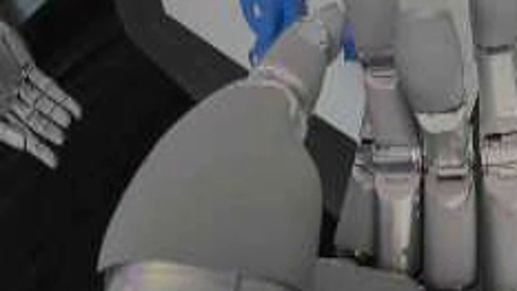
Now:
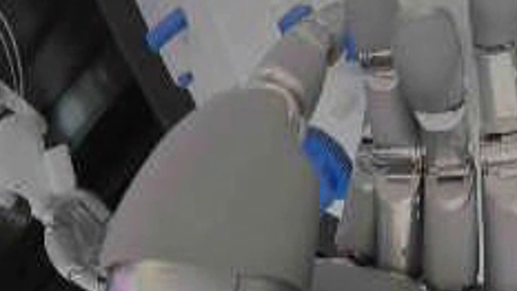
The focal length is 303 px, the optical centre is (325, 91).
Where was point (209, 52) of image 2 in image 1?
out of view
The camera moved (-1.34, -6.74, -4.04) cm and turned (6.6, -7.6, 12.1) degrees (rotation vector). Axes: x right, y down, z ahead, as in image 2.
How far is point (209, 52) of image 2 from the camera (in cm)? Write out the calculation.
Same point in image 1: out of view, so can't triangulate
Estimated depth ~ 27.1 cm
